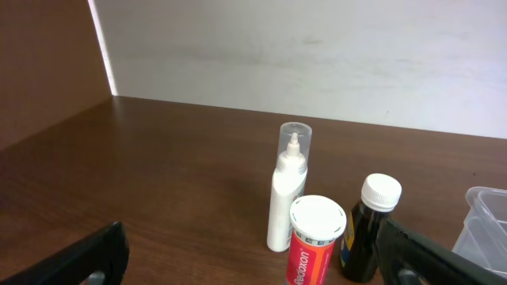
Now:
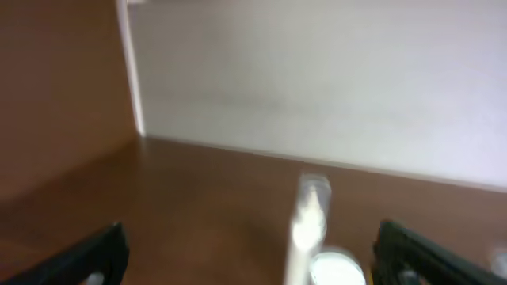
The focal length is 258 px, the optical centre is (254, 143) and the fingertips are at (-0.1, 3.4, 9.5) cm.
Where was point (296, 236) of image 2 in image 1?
[277, 184]
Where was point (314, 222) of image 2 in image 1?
[295, 168]
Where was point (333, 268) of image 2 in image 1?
[313, 209]
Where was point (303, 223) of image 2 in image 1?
[283, 170]
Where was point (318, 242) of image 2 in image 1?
[298, 186]
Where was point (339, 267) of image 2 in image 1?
[320, 208]
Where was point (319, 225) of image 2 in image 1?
[300, 170]
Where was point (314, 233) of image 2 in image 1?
[296, 179]
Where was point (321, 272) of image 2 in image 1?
[301, 213]
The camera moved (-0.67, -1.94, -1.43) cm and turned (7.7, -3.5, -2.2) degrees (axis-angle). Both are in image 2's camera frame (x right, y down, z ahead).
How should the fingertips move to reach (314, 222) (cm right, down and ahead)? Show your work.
Same point in image 1: (295, 168)
Lens distortion: small
Corrected for the turn = (295, 168) rotated by (-7.7, 3.5, 2.2) degrees = (311, 206)
Shift in y = 206 − 222 = -16 px
Pixels from centre = 206 − 143 = 63 px
Depth = (focal length × move down − pixels from centre × move ahead) ÷ shift = (258 × (-1.94) − 63 × (-1.43)) ÷ (-16) = (-500.52 − (-90.09)) ÷ (-16) = -410.43 ÷ (-16) = 25.7 cm
Right of the camera ≈ 6.1 cm
Down from the camera ≈ 8.0 cm
From the fingertips = (right, down, depth) − fingertips = (6.1, 8.0, 25.7) − (-0.1, 3.4, 9.5) = (6.2, 4.6, 16.2) cm
Would the fingertips close on that exact spot? no
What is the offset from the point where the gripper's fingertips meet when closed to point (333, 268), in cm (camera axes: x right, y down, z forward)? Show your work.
Same point in image 1: (313, 209)
Lens distortion: small, but the shift is too small to rely on once the turn is undone
Depth ≈ 18.8 cm
Right of the camera = (x − centre x) × depth ÷ focal length = (333 − 254) × 18.8 ÷ 258 = 5.8 cm
Down from the camera = (y − centre y) × depth ÷ focal length = (268 − 143) × 18.8 ÷ 258 = 9.1 cm
From the fingertips = (right, down, depth) − fingertips = (5.8, 9.1, 18.8) − (-0.1, 3.4, 9.5) = (5.9, 5.7, 9.3) cm
Would the fingertips close on that exact spot? no
